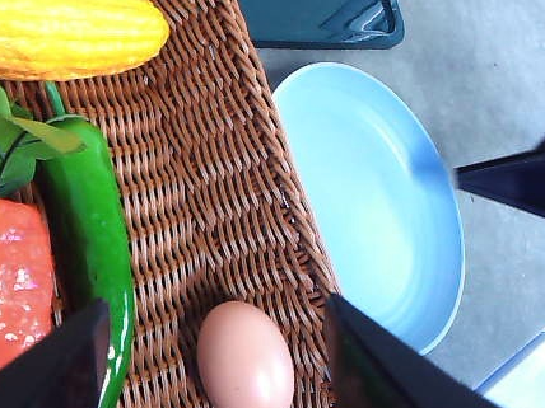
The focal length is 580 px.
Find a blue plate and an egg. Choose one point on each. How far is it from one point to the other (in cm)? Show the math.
Blue plate: pixel (375, 176), depth ≈ 43.9 cm
Egg: pixel (243, 357), depth ≈ 26.1 cm
Offset in the image plane ≈ 13.3 cm
Depth offset = 43.9 − 26.1 = 17.8 cm
Straight-line distance = √(offset in the image plane² + depth offset²) = √(13.3² + 17.8²) = 22.2 cm
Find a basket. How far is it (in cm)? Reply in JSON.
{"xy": [215, 207], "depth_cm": 30.6}
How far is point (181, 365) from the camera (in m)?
0.281
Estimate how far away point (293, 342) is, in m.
0.290
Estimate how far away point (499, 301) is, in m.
0.491
